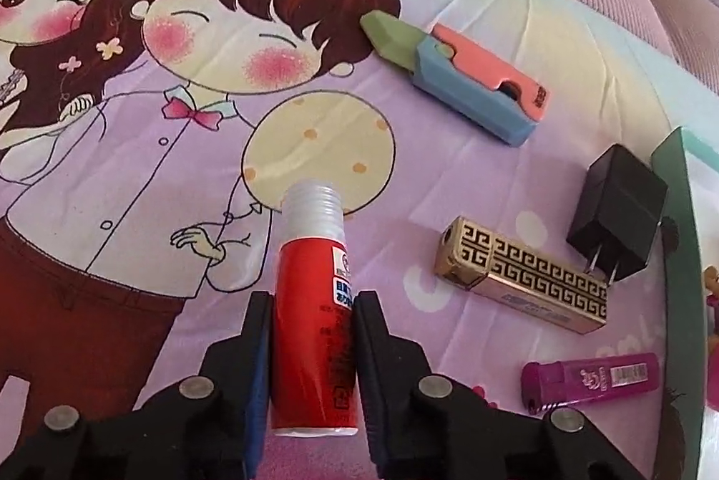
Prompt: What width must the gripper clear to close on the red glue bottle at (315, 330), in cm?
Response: ~2.0 centimetres

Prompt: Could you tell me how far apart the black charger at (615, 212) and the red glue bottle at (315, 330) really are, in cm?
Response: ~15.0 centimetres

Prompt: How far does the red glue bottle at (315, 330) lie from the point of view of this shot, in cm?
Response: ~10.4 centimetres

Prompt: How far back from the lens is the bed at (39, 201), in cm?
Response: ~14.7 centimetres

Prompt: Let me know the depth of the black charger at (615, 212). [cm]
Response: ~16.2 centimetres

